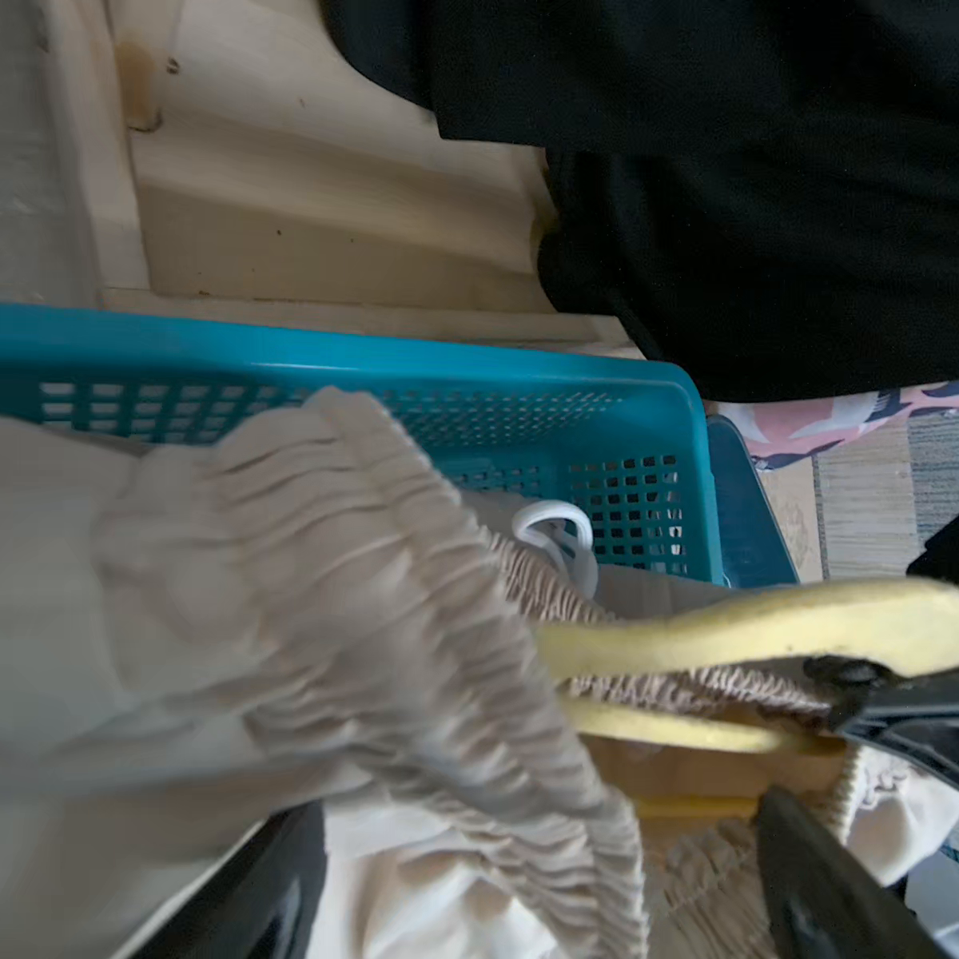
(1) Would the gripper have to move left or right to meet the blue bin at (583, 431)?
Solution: right
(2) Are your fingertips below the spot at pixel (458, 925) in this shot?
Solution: no
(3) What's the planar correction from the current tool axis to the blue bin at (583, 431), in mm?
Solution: 20 right / 40 down
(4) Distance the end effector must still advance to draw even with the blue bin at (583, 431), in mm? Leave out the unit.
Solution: 234
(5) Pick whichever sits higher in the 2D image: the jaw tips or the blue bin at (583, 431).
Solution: the blue bin at (583, 431)
